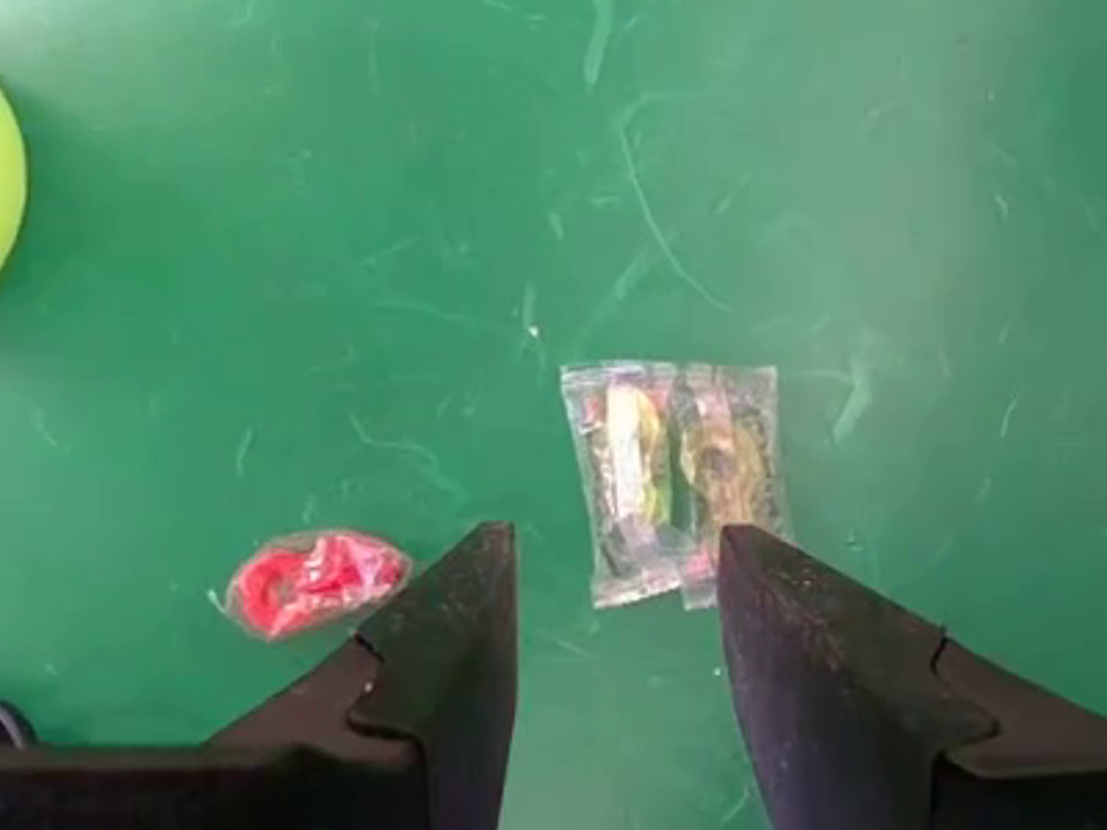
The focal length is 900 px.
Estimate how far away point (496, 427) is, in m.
0.295
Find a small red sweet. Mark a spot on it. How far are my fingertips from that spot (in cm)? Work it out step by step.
Where the fingertips would meet: at (622, 563), depth: about 11.0 cm
Small red sweet: at (314, 579), depth: about 28.6 cm
Ahead = object depth - fingertip depth = 28.6 - 11.0 = 17.6 cm
Right of the fingertips: about -8.2 cm
Down from the fingertips: about 3.6 cm
Distance = sqrt(ahead^2 + right^2 + down^2) = sqrt(17.6^2 + (-8.2)^2 + 3.6^2) = 19.7 cm
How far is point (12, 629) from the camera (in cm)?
31.4
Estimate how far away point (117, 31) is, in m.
0.313
